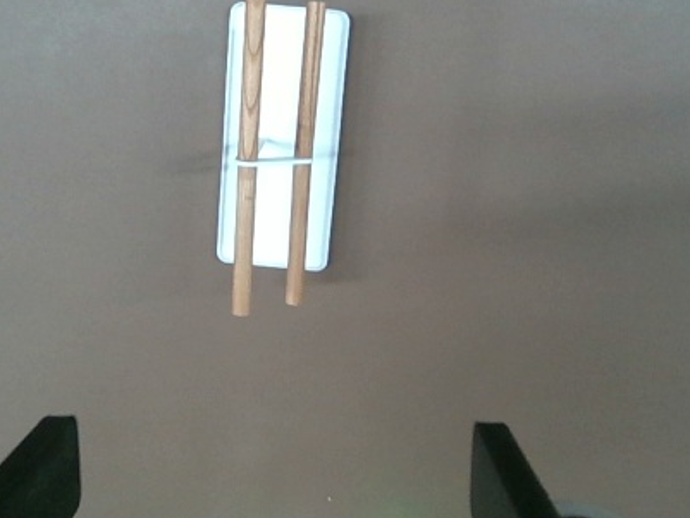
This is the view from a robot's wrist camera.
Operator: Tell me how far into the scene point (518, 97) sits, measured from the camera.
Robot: roughly 60.0 centimeters
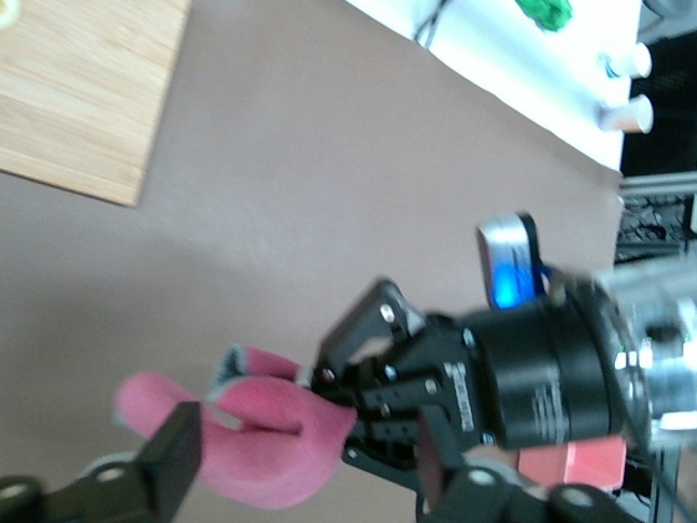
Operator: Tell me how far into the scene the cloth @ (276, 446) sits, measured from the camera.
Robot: roughly 20.2 centimeters
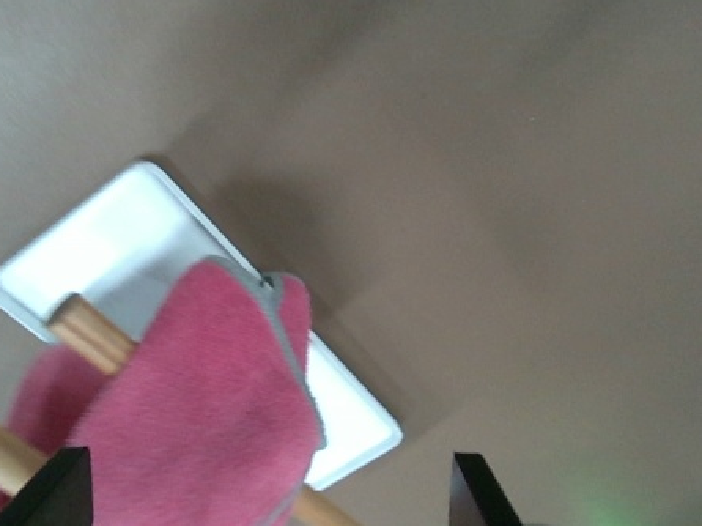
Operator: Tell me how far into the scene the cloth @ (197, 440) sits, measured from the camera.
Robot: roughly 21.0 centimeters
